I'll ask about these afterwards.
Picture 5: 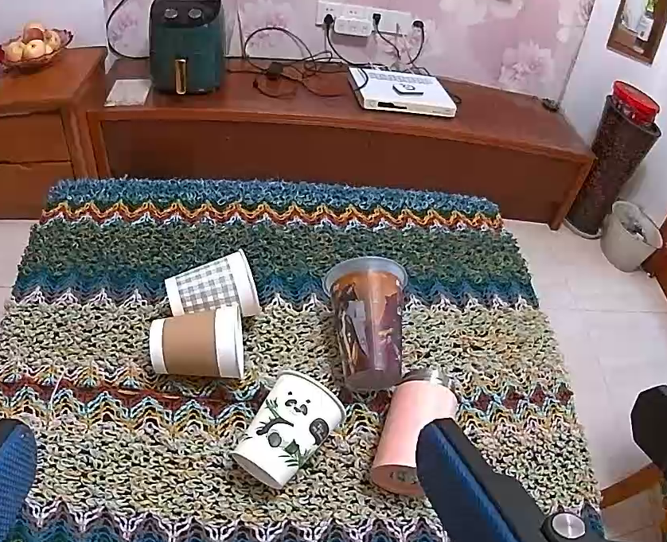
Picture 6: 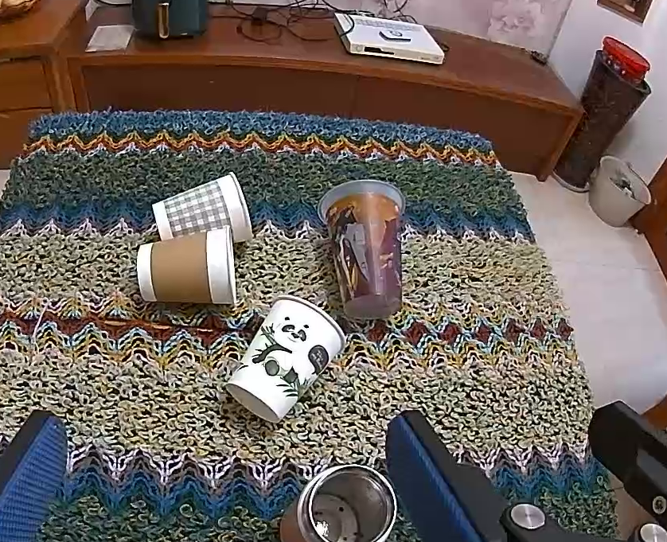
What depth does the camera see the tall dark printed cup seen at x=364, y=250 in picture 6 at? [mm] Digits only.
436
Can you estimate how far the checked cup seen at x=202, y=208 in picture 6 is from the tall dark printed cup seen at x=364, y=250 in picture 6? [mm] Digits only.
150
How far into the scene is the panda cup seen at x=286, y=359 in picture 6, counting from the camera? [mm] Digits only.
359
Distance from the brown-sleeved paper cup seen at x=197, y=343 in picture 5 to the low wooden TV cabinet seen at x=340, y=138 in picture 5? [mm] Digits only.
1134
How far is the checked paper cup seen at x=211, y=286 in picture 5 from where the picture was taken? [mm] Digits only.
454
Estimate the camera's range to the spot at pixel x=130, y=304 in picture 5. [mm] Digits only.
492
